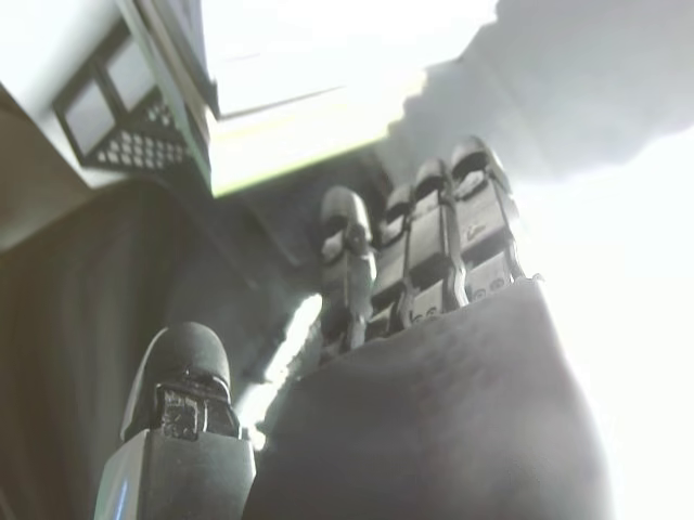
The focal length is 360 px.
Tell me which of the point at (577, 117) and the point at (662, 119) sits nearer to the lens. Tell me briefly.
The point at (662, 119).

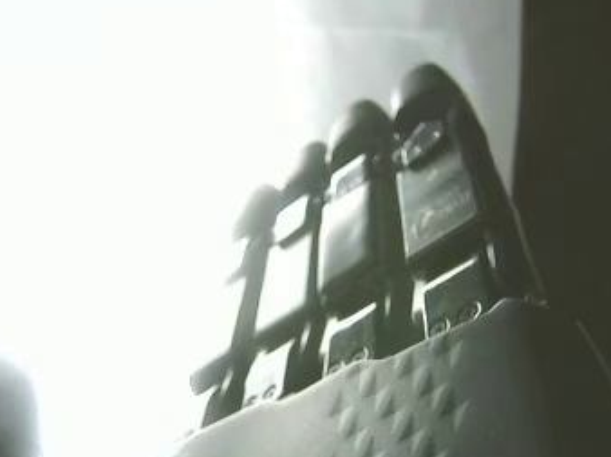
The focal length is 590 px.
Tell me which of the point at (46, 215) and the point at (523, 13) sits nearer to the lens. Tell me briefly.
The point at (523, 13).

